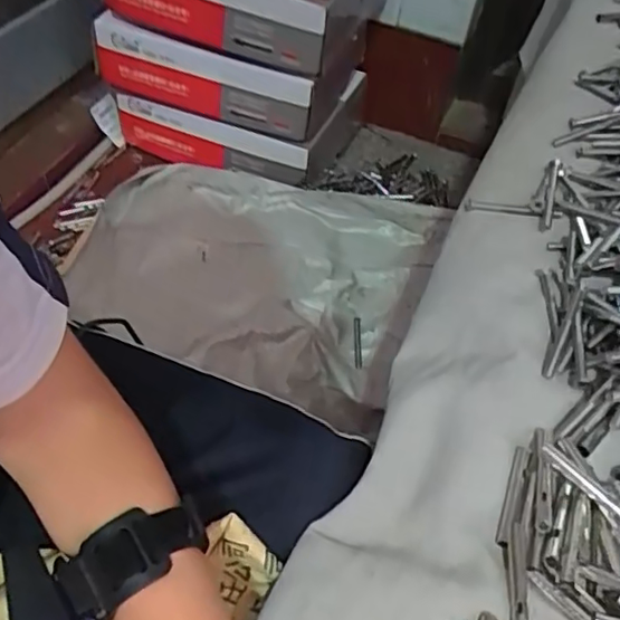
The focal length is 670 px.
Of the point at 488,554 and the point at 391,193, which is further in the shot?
the point at 391,193

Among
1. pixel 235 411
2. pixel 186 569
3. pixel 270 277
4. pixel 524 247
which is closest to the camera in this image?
pixel 186 569

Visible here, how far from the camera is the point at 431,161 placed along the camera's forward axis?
134.8 centimetres

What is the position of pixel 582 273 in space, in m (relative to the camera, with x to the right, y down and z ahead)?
(0.216, -0.029, 0.532)

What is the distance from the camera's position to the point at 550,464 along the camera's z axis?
41.6 cm

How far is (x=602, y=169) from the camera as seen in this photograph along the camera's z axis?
2.032ft

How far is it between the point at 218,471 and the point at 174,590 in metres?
0.107

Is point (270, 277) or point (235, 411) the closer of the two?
point (235, 411)

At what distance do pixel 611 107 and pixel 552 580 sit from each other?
1.615 ft

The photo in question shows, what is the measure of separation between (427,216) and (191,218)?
1.235ft

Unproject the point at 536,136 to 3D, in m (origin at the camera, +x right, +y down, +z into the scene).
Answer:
(0.222, -0.170, 0.658)

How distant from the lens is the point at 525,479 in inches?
16.61

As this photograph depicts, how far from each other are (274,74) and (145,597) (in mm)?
878

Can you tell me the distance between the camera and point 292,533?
404mm

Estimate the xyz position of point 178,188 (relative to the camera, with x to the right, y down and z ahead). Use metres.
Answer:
(-0.208, -0.192, 1.059)

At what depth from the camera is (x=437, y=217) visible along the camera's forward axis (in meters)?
1.082

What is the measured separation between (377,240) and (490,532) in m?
0.697

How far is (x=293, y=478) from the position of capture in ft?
1.365

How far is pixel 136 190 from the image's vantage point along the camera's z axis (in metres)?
1.081

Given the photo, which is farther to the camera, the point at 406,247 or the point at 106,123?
the point at 106,123

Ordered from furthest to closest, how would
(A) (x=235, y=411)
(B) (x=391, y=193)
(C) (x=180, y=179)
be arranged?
(B) (x=391, y=193)
(C) (x=180, y=179)
(A) (x=235, y=411)

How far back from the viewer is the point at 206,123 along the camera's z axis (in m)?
1.152

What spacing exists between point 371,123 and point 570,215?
84.5 centimetres
